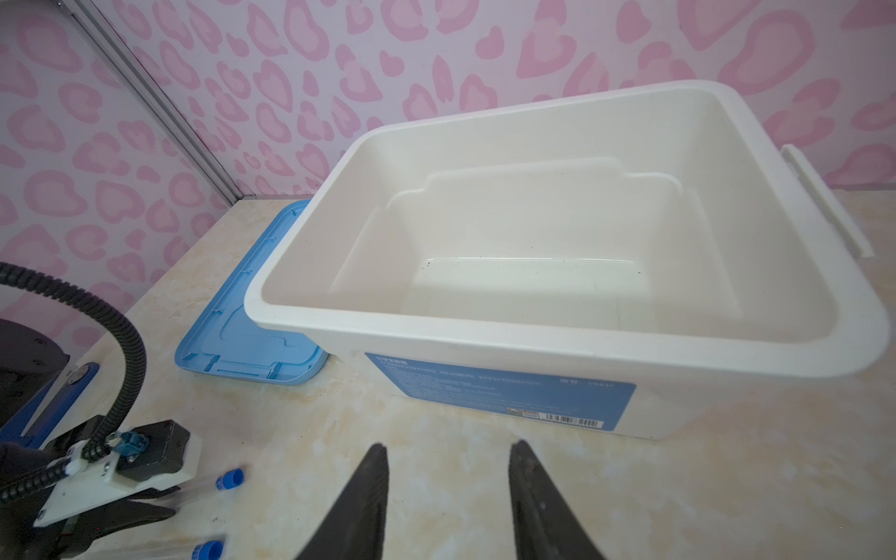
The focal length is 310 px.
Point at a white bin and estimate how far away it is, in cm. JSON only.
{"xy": [586, 261], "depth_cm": 37.3}
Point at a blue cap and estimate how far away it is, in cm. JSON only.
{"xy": [228, 481], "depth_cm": 30.9}
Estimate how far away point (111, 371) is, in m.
0.473
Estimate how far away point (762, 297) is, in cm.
16.4
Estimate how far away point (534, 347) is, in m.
0.143
